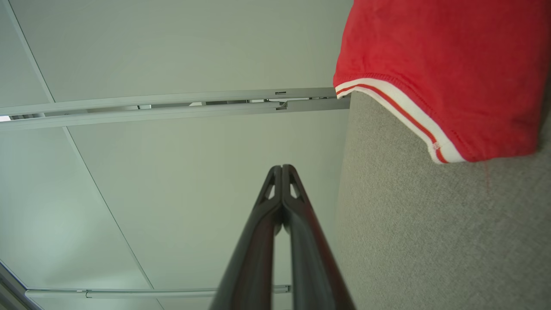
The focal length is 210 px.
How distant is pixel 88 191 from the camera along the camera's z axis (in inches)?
30.28

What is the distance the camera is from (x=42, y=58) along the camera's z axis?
0.57 m

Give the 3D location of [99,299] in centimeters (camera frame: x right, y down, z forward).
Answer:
(-92.6, 76.4, 104.3)

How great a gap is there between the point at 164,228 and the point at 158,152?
1.153ft

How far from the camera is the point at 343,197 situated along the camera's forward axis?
0.36m

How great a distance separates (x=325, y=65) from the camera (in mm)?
619

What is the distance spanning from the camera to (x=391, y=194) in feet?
0.67

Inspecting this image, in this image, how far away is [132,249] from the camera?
2.975 feet

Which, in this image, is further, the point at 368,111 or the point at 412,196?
the point at 368,111

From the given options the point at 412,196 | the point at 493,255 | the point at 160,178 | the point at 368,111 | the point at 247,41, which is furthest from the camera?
the point at 160,178

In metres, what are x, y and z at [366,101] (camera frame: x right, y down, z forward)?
(0.111, -0.063, 0.259)

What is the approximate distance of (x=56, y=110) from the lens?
635mm

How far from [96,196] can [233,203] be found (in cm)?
52.3

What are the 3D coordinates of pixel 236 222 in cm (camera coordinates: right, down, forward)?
(-16.1, 28.1, 85.4)

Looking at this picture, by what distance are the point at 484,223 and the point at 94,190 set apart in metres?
1.04

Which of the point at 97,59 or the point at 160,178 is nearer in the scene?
the point at 97,59

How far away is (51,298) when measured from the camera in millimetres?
1036

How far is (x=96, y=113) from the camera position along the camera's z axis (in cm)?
64.5

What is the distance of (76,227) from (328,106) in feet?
3.65

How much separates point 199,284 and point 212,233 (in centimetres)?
36.9

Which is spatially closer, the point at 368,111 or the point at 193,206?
the point at 368,111

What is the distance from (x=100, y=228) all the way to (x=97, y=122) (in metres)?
0.49

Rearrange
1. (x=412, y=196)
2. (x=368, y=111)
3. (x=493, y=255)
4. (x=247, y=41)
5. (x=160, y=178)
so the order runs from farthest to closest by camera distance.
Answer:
(x=160, y=178) → (x=247, y=41) → (x=368, y=111) → (x=412, y=196) → (x=493, y=255)
